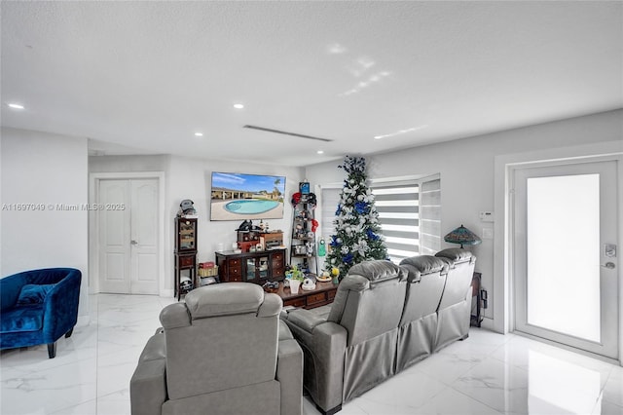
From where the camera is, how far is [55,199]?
12.0ft

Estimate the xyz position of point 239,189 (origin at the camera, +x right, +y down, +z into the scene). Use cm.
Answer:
(-140, -35, 596)

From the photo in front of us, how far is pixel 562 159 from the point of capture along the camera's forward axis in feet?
10.4

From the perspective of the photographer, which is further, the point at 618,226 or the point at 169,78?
the point at 618,226

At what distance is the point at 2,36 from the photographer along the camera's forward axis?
1.62m

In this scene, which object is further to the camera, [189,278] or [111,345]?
[189,278]

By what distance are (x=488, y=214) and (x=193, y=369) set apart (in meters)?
3.59

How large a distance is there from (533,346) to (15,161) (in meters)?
6.19

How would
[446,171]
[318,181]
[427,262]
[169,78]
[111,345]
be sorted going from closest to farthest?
[169,78] → [427,262] → [111,345] → [446,171] → [318,181]

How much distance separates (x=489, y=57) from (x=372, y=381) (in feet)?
8.26

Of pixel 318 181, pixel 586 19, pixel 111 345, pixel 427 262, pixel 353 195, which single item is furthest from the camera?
pixel 318 181

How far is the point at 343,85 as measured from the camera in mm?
2258

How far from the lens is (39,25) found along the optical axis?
1529 mm

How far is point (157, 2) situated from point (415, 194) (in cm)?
443

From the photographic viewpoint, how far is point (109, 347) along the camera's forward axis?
3318 mm

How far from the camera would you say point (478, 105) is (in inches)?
107

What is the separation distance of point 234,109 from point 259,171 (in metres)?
3.55

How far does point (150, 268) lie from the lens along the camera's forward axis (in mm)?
5391

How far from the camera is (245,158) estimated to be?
5590mm

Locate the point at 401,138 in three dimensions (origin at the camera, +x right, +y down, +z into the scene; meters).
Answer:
(1.18, -0.90, 4.00)

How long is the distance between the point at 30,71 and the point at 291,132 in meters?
2.30

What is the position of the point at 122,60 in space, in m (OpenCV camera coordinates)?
(-1.17, -0.90, 1.88)

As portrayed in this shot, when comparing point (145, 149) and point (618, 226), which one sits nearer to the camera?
point (618, 226)
